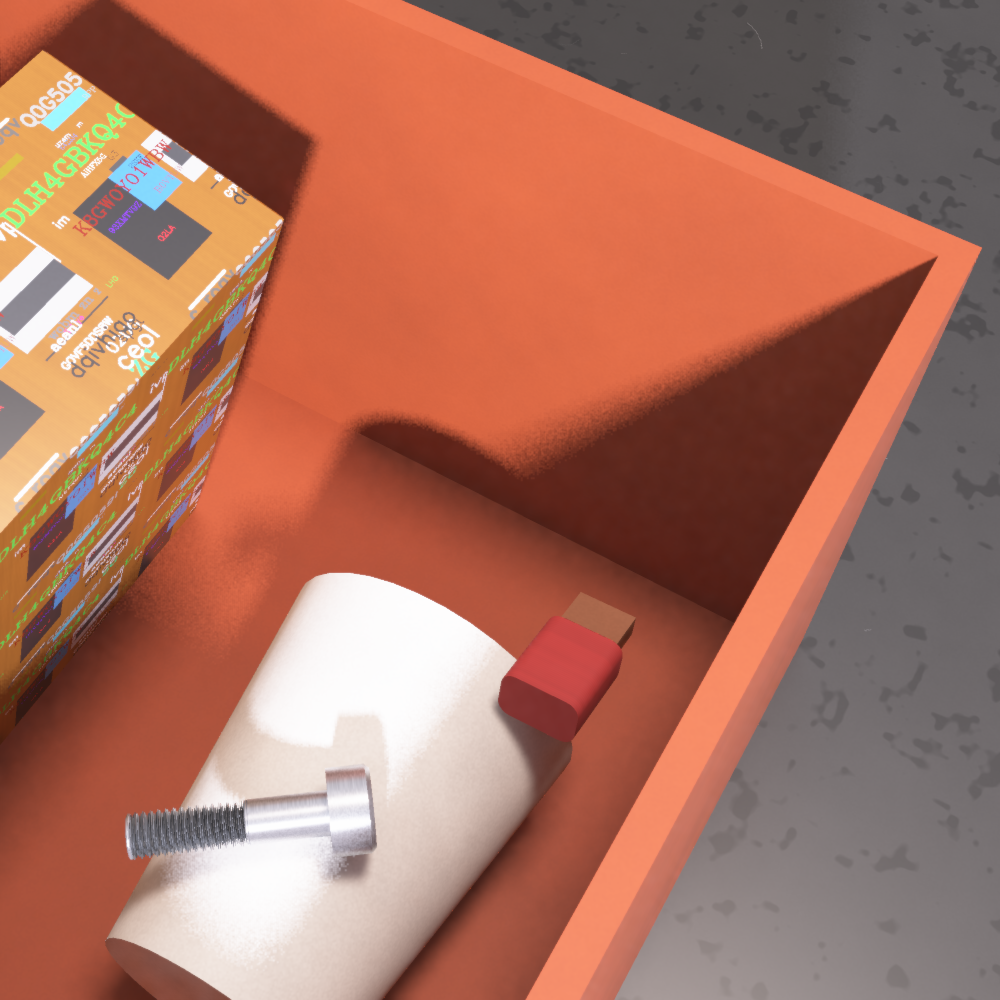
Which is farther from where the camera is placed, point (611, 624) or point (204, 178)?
point (611, 624)

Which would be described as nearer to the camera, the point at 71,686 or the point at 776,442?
the point at 776,442

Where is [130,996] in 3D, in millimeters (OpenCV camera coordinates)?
(-93, 125, 389)

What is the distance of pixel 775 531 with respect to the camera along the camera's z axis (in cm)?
41.4

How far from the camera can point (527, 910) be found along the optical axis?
0.407 meters

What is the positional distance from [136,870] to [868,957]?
19.4 centimetres

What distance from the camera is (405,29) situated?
346 mm

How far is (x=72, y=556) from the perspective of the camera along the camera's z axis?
1.169 ft

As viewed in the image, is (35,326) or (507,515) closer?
(35,326)

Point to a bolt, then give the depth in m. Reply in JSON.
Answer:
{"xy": [267, 820], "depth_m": 0.325}

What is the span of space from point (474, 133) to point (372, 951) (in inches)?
7.34

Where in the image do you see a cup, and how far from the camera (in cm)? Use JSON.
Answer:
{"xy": [430, 793], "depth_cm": 34.9}

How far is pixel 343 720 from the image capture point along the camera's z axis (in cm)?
35.0

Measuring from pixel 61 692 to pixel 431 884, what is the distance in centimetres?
13.9

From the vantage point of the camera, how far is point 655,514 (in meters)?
0.437

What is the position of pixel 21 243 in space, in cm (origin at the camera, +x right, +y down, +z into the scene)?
(-9.7, -5.2, 31.4)

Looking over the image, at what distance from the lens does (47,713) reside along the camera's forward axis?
1.412 feet

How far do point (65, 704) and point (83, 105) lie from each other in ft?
0.578

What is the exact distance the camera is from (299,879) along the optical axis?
1.098 ft
